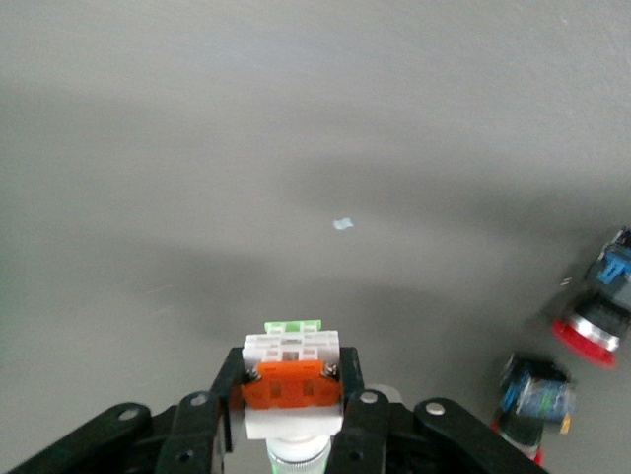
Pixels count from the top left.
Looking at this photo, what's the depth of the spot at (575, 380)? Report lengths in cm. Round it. 28 cm.
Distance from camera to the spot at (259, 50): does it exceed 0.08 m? Yes.
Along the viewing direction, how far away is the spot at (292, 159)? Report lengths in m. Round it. 0.23 m.
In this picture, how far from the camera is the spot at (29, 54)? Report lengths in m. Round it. 0.21 m.
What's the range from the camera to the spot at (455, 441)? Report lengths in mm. 95 mm.
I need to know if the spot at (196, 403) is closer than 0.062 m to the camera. No.
